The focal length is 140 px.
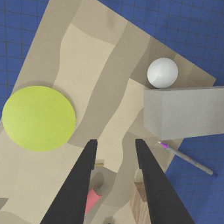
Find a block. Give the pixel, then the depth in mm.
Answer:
[140,206], 206 mm

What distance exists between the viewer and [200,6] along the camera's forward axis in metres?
0.206

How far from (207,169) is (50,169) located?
0.266 meters

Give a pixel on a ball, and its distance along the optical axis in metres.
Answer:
(162, 73), 0.176 metres

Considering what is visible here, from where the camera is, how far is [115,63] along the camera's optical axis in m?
0.203

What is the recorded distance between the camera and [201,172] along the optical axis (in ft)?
0.855

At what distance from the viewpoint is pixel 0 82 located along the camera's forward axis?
18.9cm

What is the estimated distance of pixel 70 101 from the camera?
0.204 meters

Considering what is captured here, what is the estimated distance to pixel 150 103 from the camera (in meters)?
0.192

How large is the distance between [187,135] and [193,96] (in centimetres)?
4.8

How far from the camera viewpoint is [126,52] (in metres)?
0.203

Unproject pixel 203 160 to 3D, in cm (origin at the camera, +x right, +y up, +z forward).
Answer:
(17.1, -8.9, 25.6)

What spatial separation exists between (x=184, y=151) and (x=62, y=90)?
0.729ft

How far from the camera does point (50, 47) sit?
189 mm

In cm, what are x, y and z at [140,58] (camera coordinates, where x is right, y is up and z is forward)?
(4.2, 7.7, 20.7)

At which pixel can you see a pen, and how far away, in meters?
(188, 159), 0.241 meters

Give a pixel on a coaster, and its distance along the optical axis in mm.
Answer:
(38,118), 198 mm
